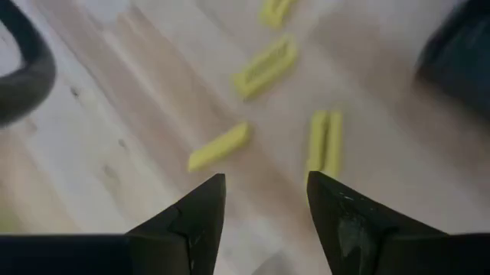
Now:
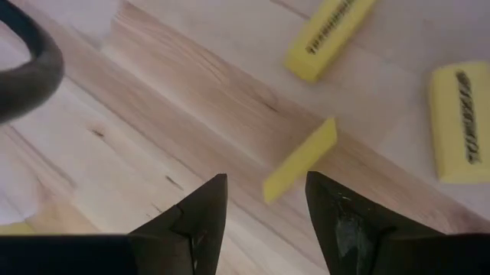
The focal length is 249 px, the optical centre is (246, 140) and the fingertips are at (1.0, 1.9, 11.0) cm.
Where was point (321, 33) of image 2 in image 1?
[255, 72]
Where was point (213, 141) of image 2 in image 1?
[165, 121]
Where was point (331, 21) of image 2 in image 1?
[263, 67]
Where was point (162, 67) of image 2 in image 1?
[147, 60]
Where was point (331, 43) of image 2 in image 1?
[261, 79]
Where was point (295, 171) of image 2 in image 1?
[214, 153]
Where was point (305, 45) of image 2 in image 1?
[245, 76]
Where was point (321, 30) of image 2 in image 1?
[256, 70]
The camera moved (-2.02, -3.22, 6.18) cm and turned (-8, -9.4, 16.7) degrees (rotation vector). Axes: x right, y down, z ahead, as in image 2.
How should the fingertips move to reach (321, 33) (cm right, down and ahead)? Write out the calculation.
Match in image 1: (255, 72)
Lens distortion: small
Without the rotation = (255, 72) rotated by (8, 9.4, -16.7) degrees = (271, 26)
Disparity in x = 271 − 321 = -50 px
Pixels from centre = 271 − 246 = 25 px
Depth = (focal length × move right − pixels from centre × move ahead) / disparity = (249 × (-2.02) − 25 × 6.18) / (-50) = (-502.98 − 154.5) / (-50) = -657.48 / (-50) = 13.1 cm
Right of the camera = (x − centre x) × depth / focal length = (321 − 246) × 13.1 / 249 = 3.9 cm
Down from the camera = (y − centre y) × depth / focal length = (33 − 140) × 13.1 / 249 = -5.6 cm
From the fingertips = (right, down, depth) − fingertips = (3.9, -5.6, 13.1) − (1.0, 1.9, 11.0) = (2.9, -7.5, 2.1) cm
Is that point where the fingertips would close? no
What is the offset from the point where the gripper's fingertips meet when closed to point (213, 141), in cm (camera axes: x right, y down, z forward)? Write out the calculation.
Match in image 1: (165, 121)
Lens distortion: small
Without the rotation = (165, 121) rotated by (8, 9.4, -16.7) degrees = (200, 105)
Disparity in y = 105 − 141 = -36 px
Pixels from centre = 105 − 140 = -35 px
Depth = (focal length × move down − pixels from centre × move ahead) / disparity = (249 × (-3.22) − (-35) × 6.18) / (-36) = (-801.78 − (-216.3)) / (-36) = -585.48 / (-36) = 16.3 cm
Right of the camera = (x − centre x) × depth / focal length = (213 − 246) × 16.3 / 249 = -2.2 cm
Down from the camera = (y − centre y) × depth / focal length = (141 − 140) × 16.3 / 249 = 0.1 cm
From the fingertips = (right, down, depth) − fingertips = (-2.2, 0.1, 16.3) − (1.0, 1.9, 11.0) = (-3.2, -1.8, 5.3) cm
Is that point where the fingertips would close? no
